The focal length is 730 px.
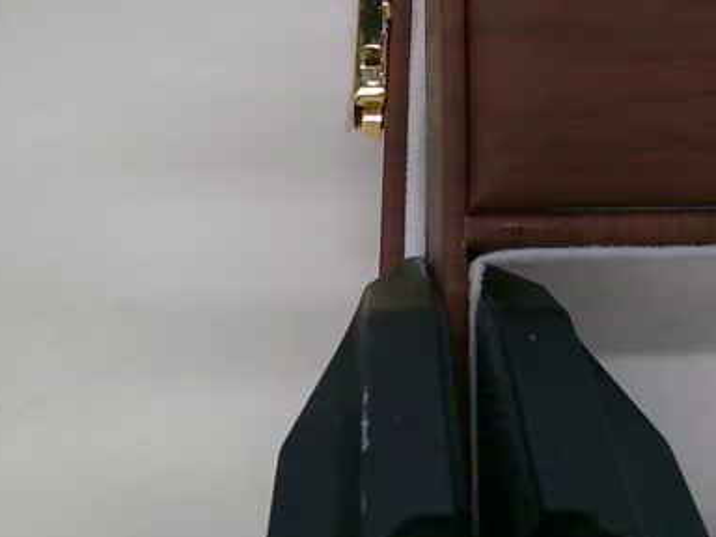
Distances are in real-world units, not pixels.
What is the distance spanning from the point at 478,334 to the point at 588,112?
0.095 feet

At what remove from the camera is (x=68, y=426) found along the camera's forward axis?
161 mm

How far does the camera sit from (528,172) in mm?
83

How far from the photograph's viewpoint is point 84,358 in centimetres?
16.4

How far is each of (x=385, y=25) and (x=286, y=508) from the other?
0.293 ft

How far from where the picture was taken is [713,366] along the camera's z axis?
11.0cm

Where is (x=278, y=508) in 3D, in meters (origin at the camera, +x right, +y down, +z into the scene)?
(-0.007, 0.020, 0.063)

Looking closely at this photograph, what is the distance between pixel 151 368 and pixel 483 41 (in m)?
0.109

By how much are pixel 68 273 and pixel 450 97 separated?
11.4 cm

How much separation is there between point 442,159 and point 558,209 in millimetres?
14

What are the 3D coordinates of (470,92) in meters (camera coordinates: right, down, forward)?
(0.013, -0.021, 0.085)

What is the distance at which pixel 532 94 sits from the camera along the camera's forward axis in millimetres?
84

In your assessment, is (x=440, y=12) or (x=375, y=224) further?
(x=375, y=224)

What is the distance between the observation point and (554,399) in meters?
0.068

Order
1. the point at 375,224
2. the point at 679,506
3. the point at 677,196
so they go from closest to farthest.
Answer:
1. the point at 679,506
2. the point at 677,196
3. the point at 375,224

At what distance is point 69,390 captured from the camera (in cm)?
16.2

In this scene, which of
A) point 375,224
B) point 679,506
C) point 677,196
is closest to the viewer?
point 679,506

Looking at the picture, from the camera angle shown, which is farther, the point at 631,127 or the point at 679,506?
the point at 631,127

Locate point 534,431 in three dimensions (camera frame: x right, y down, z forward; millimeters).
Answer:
(15, 14, 64)

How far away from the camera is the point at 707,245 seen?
0.270 ft

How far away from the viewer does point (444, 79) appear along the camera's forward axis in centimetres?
8.5
